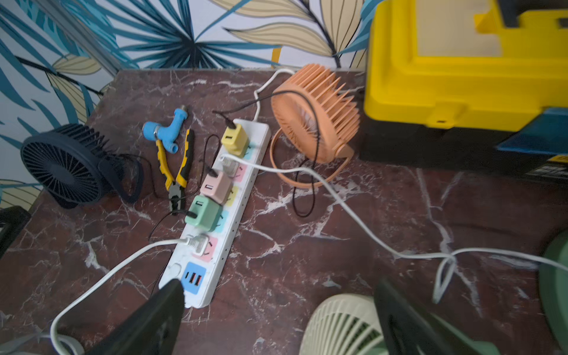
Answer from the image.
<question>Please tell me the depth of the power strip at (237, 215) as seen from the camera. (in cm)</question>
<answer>33 centimeters.</answer>
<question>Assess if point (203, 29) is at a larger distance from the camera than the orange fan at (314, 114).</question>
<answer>Yes.</answer>
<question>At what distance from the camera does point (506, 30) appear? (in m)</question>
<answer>0.19 meters.</answer>
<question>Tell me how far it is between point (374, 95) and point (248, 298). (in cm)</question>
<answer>31 centimeters.</answer>
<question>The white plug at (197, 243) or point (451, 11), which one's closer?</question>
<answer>Point (451, 11).</answer>
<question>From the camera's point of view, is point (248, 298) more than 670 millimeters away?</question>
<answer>No.</answer>
